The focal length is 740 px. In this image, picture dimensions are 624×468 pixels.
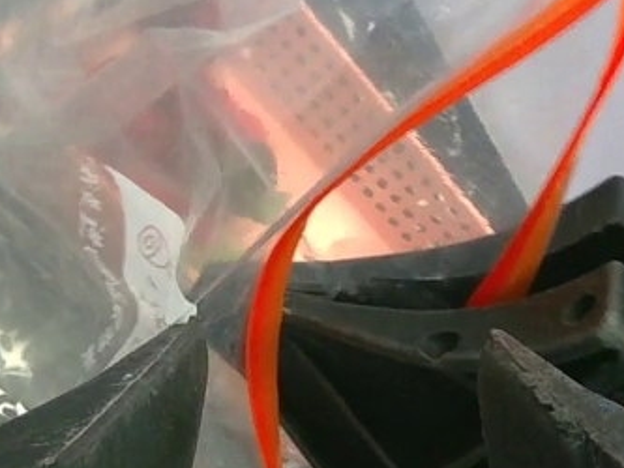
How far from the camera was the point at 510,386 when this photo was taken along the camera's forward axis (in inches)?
4.54

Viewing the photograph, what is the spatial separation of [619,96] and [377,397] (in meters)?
0.587

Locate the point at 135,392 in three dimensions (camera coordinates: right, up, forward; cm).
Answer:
(-2.6, -2.3, 10.8)

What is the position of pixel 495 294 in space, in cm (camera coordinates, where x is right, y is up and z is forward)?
(4.3, -1.4, 17.0)

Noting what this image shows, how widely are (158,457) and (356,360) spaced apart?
70 mm

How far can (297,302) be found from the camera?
0.188m

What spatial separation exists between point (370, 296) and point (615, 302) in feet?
0.224

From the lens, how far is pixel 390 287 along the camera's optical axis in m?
0.189

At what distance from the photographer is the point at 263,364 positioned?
0.188m

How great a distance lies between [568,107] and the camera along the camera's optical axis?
70.6cm

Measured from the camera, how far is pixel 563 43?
0.687 meters

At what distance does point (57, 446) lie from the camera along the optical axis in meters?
0.086

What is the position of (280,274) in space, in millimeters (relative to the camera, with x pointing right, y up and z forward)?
(-8, -10, 186)

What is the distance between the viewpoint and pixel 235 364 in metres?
0.200

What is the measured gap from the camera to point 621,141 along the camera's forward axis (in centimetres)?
68.5
